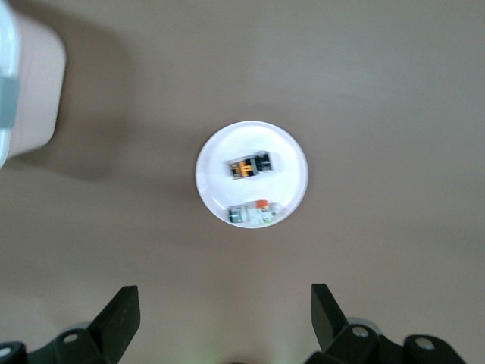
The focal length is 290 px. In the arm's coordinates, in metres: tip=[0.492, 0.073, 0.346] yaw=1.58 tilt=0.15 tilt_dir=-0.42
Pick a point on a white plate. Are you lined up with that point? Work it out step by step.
White plate: at (282, 186)
Where the gripper would land: (248, 170)
Offset right in the picture ≈ 0.058 m
Offset up in the picture ≈ -0.034 m
Picture right, in the arm's axes = (cos(yaw), sin(yaw)) = (cos(1.58), sin(1.58)) = (-0.009, 1.000)
Picture up, in the arm's axes = (-sin(yaw), cos(yaw)) = (-1.000, -0.009)
Move = offset right × picture right + offset up × picture up = 0.058 × (-0.009, 1.000) + (-0.034) × (-1.000, -0.009) = (0.033, 0.058) m
Target = tip + move = (0.492, 0.073) + (0.033, 0.058) = (0.525, 0.131) m
Distance to move = √(0.033² + 0.058²) = 0.067 m
Lined up (within 0.02 m)? 0.067 ≥ 0.02, so no
